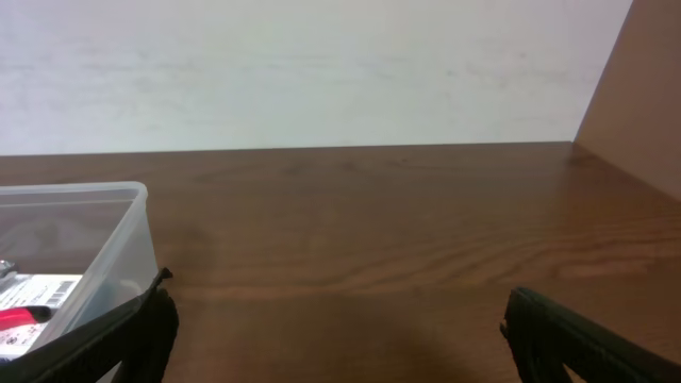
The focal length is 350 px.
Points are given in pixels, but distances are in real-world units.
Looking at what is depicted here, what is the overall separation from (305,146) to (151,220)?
289 mm

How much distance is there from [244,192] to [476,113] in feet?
1.418

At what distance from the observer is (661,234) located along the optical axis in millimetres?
419

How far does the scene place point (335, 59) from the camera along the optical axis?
1.816ft

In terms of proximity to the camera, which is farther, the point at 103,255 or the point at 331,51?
the point at 331,51

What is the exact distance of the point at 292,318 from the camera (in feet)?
0.986

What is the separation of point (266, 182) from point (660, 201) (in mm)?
565

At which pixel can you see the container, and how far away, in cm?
(117, 239), 23.8 cm

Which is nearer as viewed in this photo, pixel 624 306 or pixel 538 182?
pixel 624 306

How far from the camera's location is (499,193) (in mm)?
498

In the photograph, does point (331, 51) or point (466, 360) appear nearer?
point (466, 360)

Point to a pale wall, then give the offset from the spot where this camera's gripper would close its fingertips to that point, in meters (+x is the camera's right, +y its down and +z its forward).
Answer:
[318,73], offset (-0.030, -0.224, 0.468)

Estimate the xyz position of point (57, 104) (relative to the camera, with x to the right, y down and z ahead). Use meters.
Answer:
(-0.444, -0.135, 0.543)

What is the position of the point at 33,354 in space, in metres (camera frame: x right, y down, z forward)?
(-0.052, 0.028, 0.059)

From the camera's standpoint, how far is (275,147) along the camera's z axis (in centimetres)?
61.7

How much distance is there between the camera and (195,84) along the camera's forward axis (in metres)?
0.550

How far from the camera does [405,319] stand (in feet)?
0.991

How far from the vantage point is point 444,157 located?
0.597 m

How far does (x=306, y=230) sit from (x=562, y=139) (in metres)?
0.565
